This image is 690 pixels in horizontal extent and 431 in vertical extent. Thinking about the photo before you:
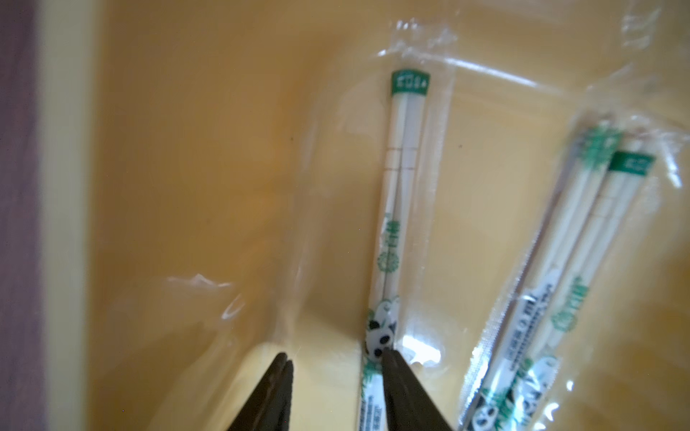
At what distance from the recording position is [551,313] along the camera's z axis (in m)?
0.093

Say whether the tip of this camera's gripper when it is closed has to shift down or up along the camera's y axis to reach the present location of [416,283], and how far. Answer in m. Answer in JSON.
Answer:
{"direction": "up", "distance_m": 0.027}

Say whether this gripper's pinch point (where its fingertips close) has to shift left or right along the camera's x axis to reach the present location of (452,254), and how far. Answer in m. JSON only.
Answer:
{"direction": "right", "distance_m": 0.041}

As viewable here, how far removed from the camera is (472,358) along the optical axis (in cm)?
9.9

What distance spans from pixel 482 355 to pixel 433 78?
3.97 inches

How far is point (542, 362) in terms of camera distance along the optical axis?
0.098 meters

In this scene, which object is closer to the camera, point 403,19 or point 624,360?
point 403,19

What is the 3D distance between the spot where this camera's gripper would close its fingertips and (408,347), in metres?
0.028

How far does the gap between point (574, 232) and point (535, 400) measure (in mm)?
69

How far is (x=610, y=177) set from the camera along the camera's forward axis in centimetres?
8.2

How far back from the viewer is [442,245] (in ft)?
0.290

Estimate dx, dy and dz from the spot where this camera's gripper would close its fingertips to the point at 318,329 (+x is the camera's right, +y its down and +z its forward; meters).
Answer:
(-0.010, -0.005, 0.010)

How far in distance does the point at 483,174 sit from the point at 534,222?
0.083 ft

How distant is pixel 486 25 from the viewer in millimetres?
72

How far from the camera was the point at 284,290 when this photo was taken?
0.103 meters

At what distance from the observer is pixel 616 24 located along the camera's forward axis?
0.229ft

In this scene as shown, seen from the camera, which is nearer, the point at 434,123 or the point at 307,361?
the point at 434,123

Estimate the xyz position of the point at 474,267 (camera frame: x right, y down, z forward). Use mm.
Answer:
(50, 17, 90)

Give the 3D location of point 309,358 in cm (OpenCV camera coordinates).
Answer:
(-1.4, 5.9, 10.8)

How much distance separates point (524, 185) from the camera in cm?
8.3

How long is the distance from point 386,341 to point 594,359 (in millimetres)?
86

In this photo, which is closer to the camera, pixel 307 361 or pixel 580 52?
pixel 580 52

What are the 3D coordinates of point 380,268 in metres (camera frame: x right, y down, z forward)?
(0.015, 0.017, 0.090)

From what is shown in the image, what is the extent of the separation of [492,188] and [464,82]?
3.5 cm

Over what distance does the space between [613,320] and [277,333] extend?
13.6cm
